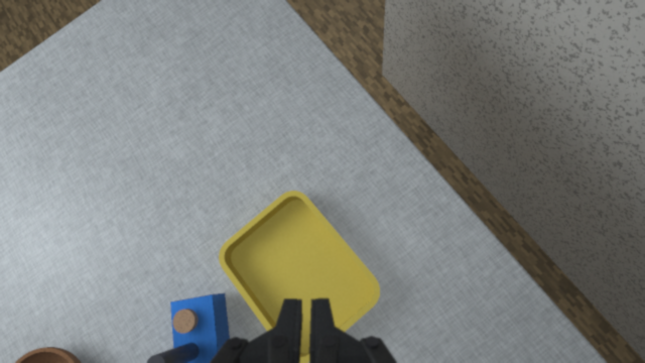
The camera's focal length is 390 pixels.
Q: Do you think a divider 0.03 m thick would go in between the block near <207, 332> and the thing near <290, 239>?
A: nope
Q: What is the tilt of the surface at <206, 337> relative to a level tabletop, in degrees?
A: 0
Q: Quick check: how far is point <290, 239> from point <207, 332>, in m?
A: 0.12
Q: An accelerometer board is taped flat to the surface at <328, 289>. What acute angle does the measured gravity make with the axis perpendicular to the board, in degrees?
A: 0
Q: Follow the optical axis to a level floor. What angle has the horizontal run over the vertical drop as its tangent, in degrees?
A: 16
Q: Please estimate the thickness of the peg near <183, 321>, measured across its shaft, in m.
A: 0.02
